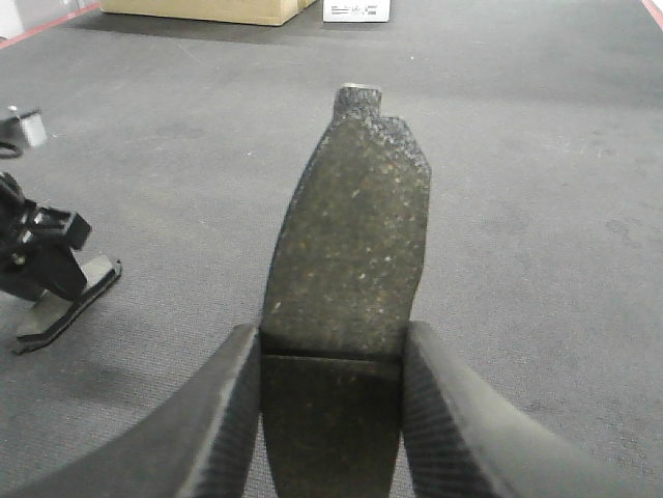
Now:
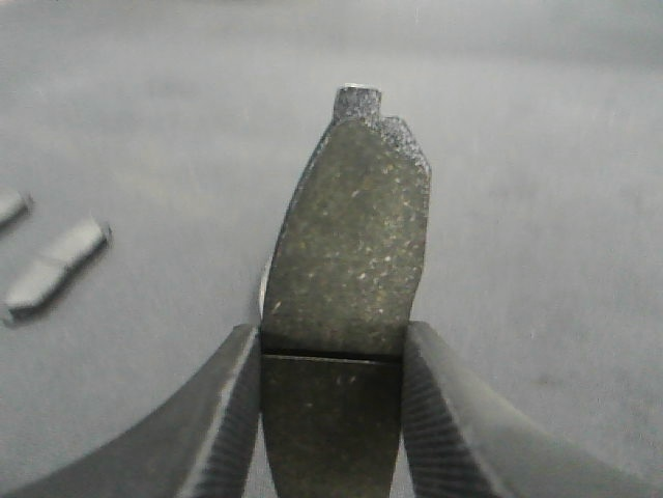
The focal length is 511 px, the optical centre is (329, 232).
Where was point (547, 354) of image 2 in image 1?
[539, 381]
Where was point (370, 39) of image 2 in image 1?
[367, 82]
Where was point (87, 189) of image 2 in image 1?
[96, 225]
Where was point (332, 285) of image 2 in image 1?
moved
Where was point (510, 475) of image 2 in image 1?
on the gripper
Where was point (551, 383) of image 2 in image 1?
[543, 409]
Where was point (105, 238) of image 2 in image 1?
[114, 271]
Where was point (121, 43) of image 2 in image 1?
[130, 86]
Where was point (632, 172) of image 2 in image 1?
[619, 206]
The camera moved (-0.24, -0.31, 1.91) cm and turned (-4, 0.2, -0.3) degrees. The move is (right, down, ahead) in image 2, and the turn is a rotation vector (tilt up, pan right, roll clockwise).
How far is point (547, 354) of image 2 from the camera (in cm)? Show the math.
In image 1: (539, 381)
Lens distortion: small
Without the rotation = (539, 381) rotated by (4, -0.2, 0.3) degrees = (533, 344)
Shift in x = 533 - 547 = -14 px
Pixels from centre = 533 - 329 = 204 px
Depth = (focal length * move right - pixels from centre * move ahead) / shift = (511 * (-0.24) - 204 * 1.91) / (-14) = (-122.64 - 389.64) / (-14) = -512.28 / (-14) = 36.6 cm
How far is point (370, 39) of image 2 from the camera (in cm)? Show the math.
In image 1: (367, 82)
Lens distortion: small
Without the rotation = (367, 82) rotated by (4, -0.2, 0.3) degrees = (367, 43)
Shift in y = 43 - 39 = 4 px, too small to triangulate
Depth by eye ~ 80.1 cm
